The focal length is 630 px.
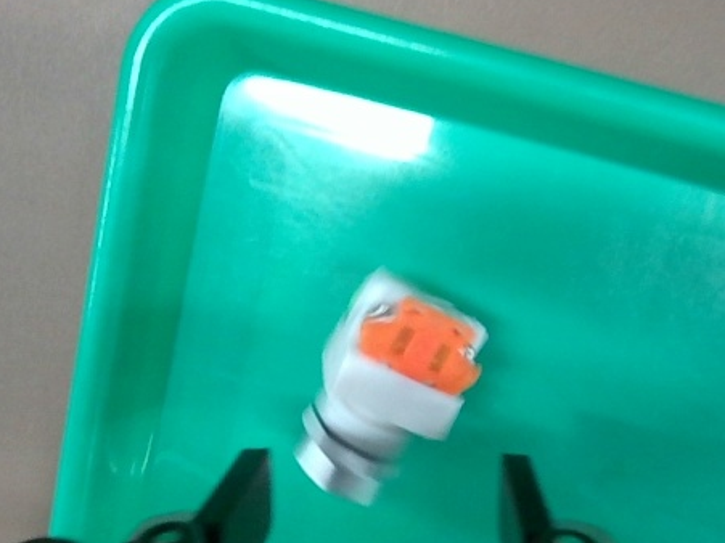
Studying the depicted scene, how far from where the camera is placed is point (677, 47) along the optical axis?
0.578ft

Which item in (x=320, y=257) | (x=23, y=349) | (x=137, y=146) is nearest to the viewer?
(x=137, y=146)

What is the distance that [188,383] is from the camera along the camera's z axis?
22.3 centimetres

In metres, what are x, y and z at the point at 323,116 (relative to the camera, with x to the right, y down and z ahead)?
(-0.012, -0.049, 0.198)

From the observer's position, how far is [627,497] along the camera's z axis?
0.202 m

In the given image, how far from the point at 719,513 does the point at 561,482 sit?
0.054 m

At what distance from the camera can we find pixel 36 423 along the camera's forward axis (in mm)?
237

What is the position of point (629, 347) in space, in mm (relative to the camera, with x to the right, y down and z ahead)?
(86, 25, 193)

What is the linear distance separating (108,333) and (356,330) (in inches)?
3.19

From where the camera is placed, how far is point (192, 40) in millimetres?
183

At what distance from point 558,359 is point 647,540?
0.072m

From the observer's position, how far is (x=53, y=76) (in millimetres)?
212

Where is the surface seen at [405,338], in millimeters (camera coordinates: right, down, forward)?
(12, 18, 169)

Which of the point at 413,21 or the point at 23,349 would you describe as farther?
the point at 23,349

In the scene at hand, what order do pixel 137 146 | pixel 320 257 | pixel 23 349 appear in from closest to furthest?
pixel 137 146 < pixel 320 257 < pixel 23 349

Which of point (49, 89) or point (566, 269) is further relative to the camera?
point (49, 89)

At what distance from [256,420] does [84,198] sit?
0.311ft

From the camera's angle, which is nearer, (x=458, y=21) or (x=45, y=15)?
(x=458, y=21)

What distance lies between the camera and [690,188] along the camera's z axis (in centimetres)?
18.1

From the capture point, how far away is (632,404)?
0.196 meters

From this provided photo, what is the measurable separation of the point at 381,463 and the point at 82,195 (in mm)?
133

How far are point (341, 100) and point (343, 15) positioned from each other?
33mm

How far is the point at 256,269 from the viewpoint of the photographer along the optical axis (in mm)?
211
